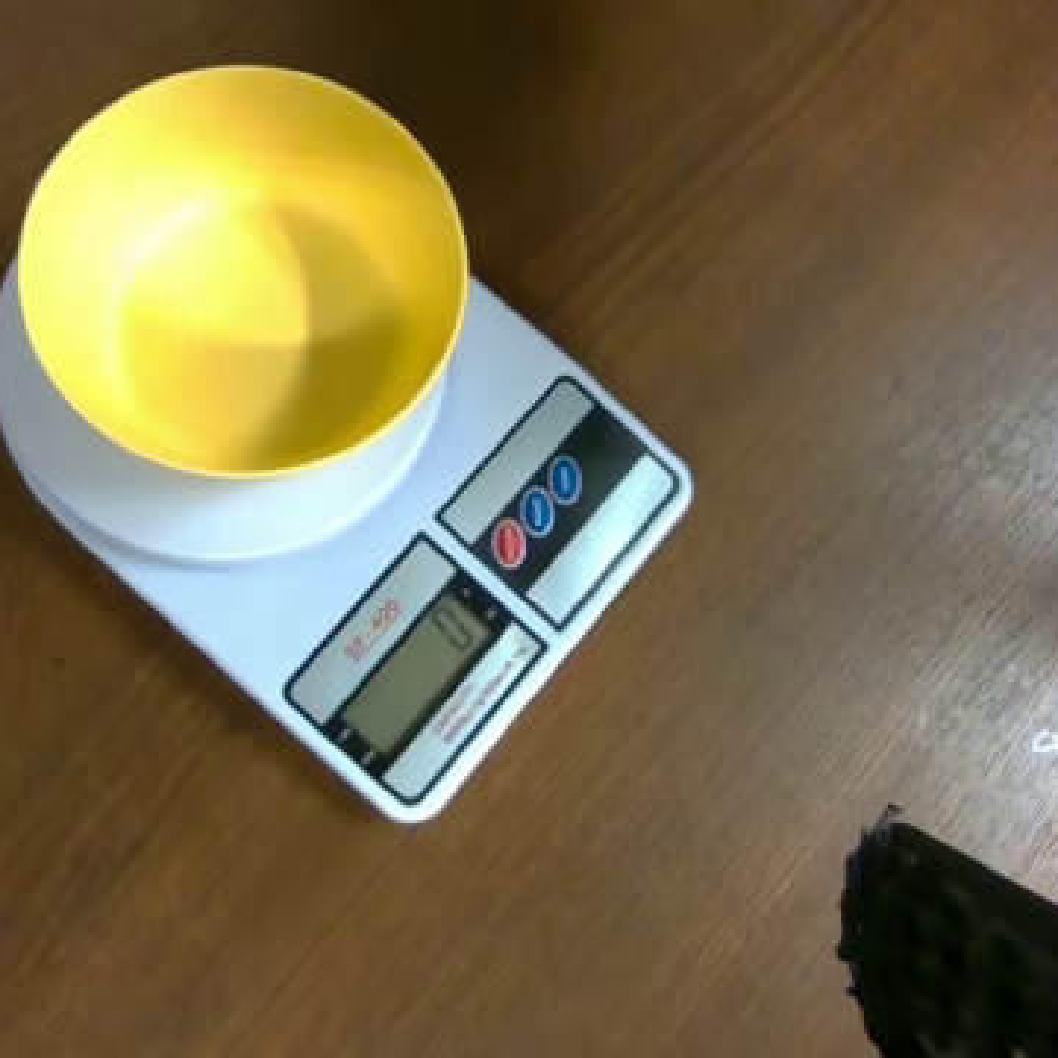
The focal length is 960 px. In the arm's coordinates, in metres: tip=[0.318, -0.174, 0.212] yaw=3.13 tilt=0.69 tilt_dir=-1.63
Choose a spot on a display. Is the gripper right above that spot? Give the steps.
Display: at (448, 636)
Where the gripper would land: (388, 790)
Gap right in the image ≈ 0.018 m
Gap up in the image ≈ 0.047 m
Image right, in the arm's axes = (cos(yaw), sin(yaw)) = (cos(3.13), sin(3.13)) = (-1.000, 0.012)
Image up, in the arm's axes = (-sin(yaw), cos(yaw)) = (-0.012, -1.000)
Move = gap right * image right + gap up * image up = 0.018 * (-1.000, 0.012) + 0.047 * (-0.012, -1.000) = (-0.019, -0.047) m
Target = tip + move = (0.318, -0.174) + (-0.019, -0.047) = (0.299, -0.221) m
Length of the move = sqrt((-0.019)^2 + (-0.047)^2) = 0.051 m
Lined up (within 0.02 m)? 0.051 >= 0.02, so no
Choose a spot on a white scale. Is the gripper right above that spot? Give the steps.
White scale: at (389, 586)
Where the gripper would land: (388, 790)
Gap right in the image ≈ -0.001 m
Gap up in the image ≈ 0.063 m
Image right, in the arm's axes = (cos(yaw), sin(yaw)) = (cos(3.13), sin(3.13)) = (-1.000, 0.012)
Image up, in the arm's axes = (-sin(yaw), cos(yaw)) = (-0.012, -1.000)
Move = gap right * image right + gap up * image up = -0.001 * (-1.000, 0.012) + 0.063 * (-0.012, -1.000) = (0.000, -0.063) m
Target = tip + move = (0.318, -0.174) + (0.000, -0.063) = (0.318, -0.237) m
Length of the move = sqrt(0.000^2 + (-0.063)^2) = 0.063 m
Lined up (within 0.02 m)? 0.063 >= 0.02, so no
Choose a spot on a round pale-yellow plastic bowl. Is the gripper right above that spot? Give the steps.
Round pale-yellow plastic bowl: at (245, 254)
Where the gripper would land: (388, 790)
Gap right in the image ≈ -0.048 m
Gap up in the image ≈ 0.163 m
Image right, in the arm's axes = (cos(yaw), sin(yaw)) = (cos(3.13), sin(3.13)) = (-1.000, 0.012)
Image up, in the arm's axes = (-sin(yaw), cos(yaw)) = (-0.012, -1.000)
Move = gap right * image right + gap up * image up = -0.048 * (-1.000, 0.012) + 0.163 * (-0.012, -1.000) = (0.046, -0.164) m
Target = tip + move = (0.318, -0.174) + (0.046, -0.164) = (0.364, -0.338) m
Length of the move = sqrt(0.046^2 + (-0.164)^2) = 0.170 m
Lined up (within 0.02 m)? 0.170 >= 0.02, so no
